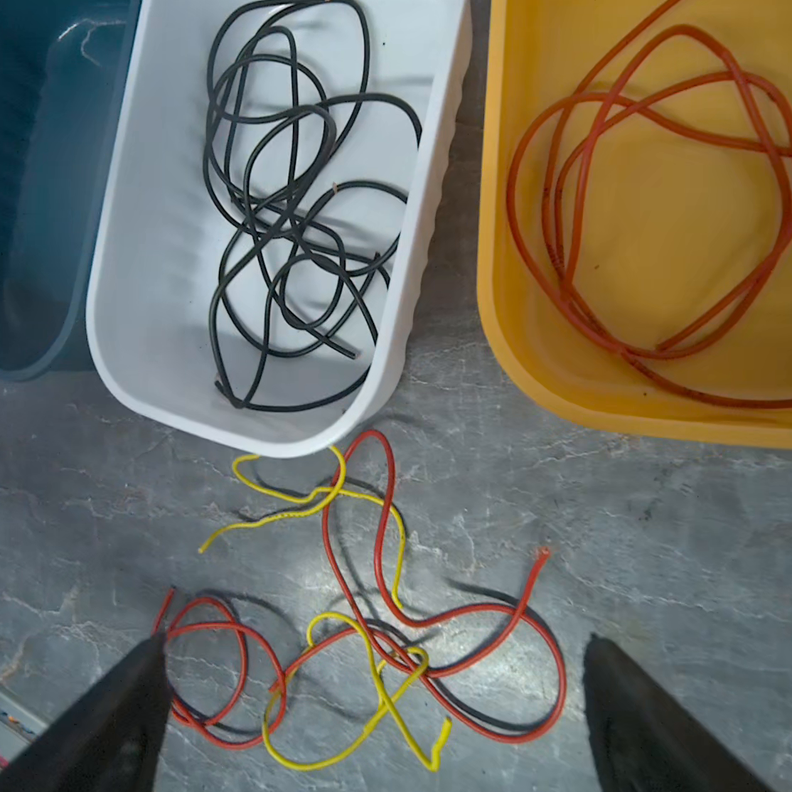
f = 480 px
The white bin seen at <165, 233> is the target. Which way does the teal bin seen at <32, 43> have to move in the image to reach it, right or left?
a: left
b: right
b
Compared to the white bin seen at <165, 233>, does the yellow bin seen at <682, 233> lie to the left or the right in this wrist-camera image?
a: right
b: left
a
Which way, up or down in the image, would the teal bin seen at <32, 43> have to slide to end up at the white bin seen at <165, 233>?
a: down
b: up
a
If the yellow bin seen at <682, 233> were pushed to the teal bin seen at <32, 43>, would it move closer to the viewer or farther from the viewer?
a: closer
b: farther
b
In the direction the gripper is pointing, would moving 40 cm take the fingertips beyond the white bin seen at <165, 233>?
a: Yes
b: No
a
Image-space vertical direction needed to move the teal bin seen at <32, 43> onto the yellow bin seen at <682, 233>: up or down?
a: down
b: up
a
